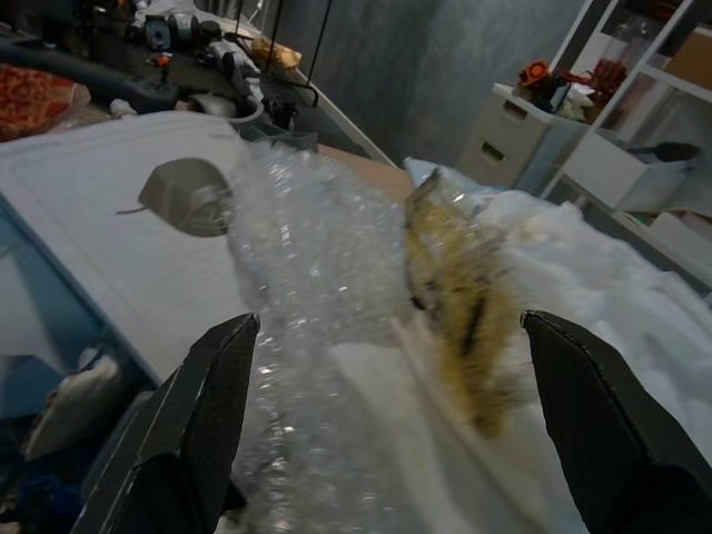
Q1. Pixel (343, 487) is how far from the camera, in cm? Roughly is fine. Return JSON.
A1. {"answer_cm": 11}

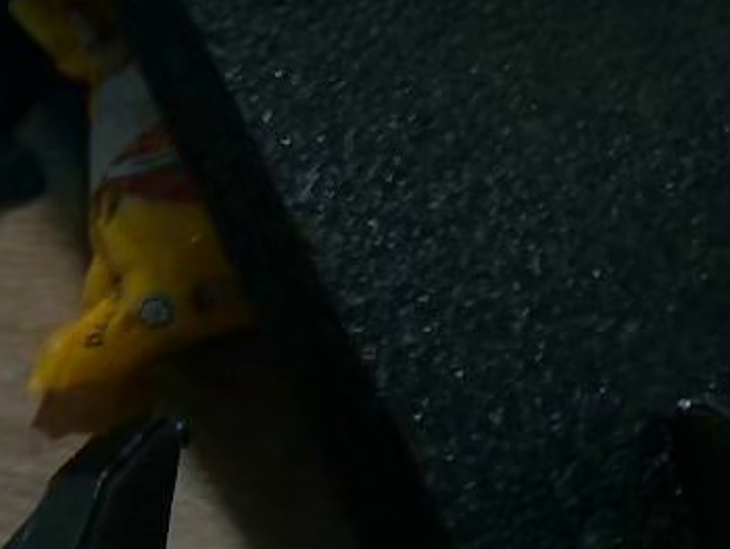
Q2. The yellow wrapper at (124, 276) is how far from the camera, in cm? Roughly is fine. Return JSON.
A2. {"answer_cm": 15}

